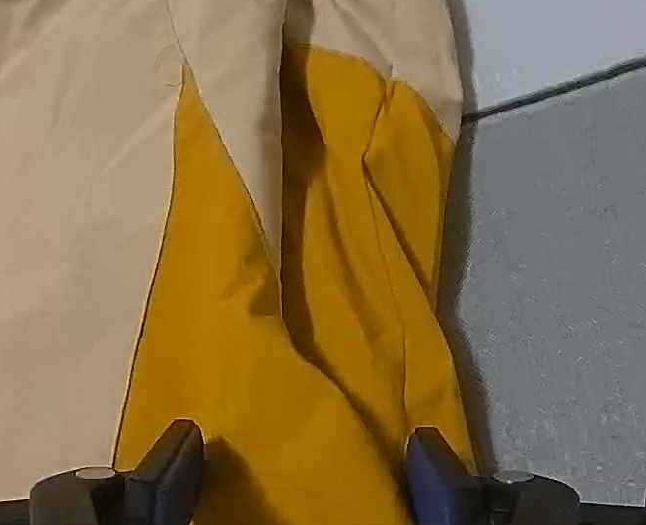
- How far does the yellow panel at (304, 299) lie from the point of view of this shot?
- 7.4 in
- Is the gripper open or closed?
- The gripper is open, with its two fingers apart.
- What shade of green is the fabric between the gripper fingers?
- It isn't green; it's mustard yellow
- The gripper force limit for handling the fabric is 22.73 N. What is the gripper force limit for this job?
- 22.73 N
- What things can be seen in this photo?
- Two-tone fabric, a grey surface, gripper fingers
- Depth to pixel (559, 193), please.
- 9.0 in
